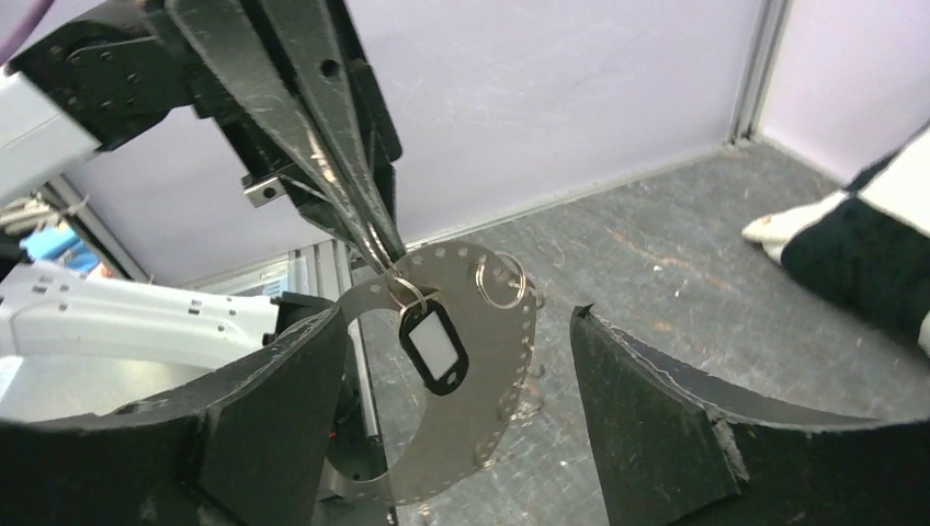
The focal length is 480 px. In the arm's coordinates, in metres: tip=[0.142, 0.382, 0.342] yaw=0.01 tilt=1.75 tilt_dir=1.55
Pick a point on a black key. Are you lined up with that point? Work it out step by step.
Black key: at (435, 349)
Spot straight below the gripper: below the picture
Error right in the picture ≈ -0.015 m
Error up in the picture ≈ 0.016 m
Picture right, in the arm's axes = (cos(yaw), sin(yaw)) = (cos(0.01), sin(0.01)) = (1.000, 0.010)
Picture up, in the arm's axes = (-sin(yaw), cos(yaw)) = (-0.010, 1.000)
Move = error right × picture right + error up × picture up = -0.015 × (1.000, 0.010) + 0.016 × (-0.010, 1.000) = (-0.015, 0.016) m
New position = tip + move = (0.142, 0.382) + (-0.015, 0.016) = (0.127, 0.398) m
Length of the move = √((-0.015)² + 0.016²) = 0.022 m
Lined up (within 0.02 m)? 0.022 ≥ 0.02, so no
